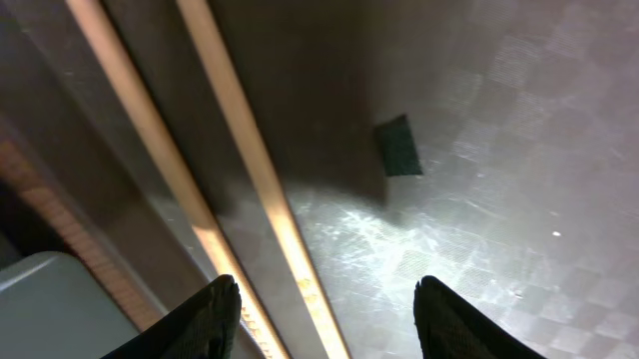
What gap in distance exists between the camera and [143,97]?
9.9cm

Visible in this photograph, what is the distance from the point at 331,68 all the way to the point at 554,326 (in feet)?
0.432

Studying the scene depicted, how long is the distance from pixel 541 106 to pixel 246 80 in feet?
0.296

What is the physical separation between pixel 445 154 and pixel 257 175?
61mm

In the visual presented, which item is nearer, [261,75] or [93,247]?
[261,75]

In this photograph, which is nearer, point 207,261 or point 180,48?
point 180,48

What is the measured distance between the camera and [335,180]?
0.108m

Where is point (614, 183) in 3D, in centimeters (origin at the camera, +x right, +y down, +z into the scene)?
(9.7, 0.1, 10.6)

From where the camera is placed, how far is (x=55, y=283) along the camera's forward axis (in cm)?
11.5

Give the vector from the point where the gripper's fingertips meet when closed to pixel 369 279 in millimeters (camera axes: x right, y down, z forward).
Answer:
(19, 4, 26)

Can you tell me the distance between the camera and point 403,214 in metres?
0.112

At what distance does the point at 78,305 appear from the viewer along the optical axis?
4.71 inches

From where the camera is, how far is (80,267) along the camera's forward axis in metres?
0.125

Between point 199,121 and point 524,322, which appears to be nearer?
point 199,121

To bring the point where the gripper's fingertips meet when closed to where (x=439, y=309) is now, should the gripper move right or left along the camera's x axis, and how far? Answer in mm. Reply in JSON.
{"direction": "right", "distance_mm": 28}

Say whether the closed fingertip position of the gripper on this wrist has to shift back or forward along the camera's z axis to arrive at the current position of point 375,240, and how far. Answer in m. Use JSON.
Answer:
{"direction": "forward", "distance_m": 0.021}

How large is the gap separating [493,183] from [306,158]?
2.47 inches

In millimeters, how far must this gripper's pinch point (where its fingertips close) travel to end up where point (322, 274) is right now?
26

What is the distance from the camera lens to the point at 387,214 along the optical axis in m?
0.112

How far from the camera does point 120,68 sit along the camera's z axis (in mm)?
96

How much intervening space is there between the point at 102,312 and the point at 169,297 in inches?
1.06

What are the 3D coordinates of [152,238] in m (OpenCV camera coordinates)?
(-0.062, 0.021, 0.117)

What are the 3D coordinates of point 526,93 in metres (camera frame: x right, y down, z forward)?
(0.062, -0.026, 0.097)

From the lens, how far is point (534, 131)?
0.101 metres

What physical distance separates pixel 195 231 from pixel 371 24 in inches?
3.49
